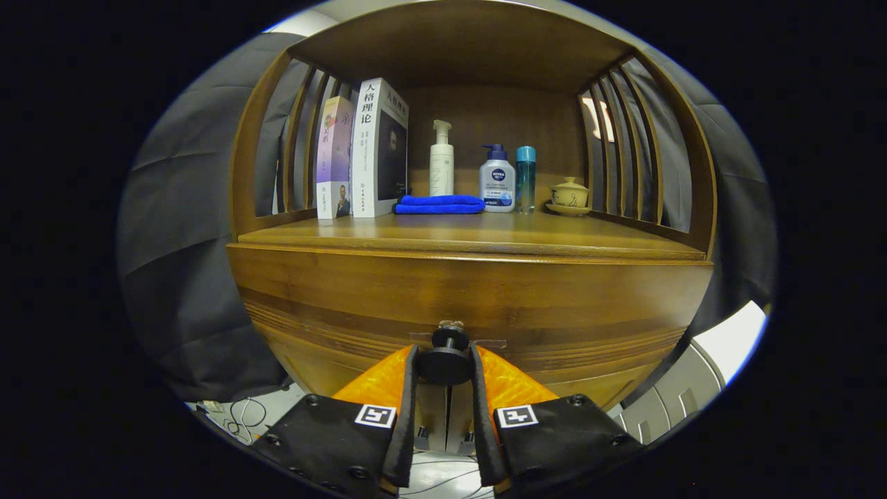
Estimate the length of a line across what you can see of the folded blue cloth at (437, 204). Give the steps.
True size ≈ 14.0 cm
Endpoints: (396, 204), (484, 204)
Apparent size = 484 - 396 = 88 px
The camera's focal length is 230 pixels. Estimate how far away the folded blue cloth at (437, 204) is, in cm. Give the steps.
Distance = focal length · true size / apparent size = 230 · 14.0 / 88 = 36.6 cm
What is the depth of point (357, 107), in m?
0.26
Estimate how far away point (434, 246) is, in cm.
16.4
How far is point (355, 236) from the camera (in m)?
0.18
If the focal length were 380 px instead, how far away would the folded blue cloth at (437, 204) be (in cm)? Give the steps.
Distance = focal length · true size / apparent size = 380 · 14.0 / 88 = 60.5 cm
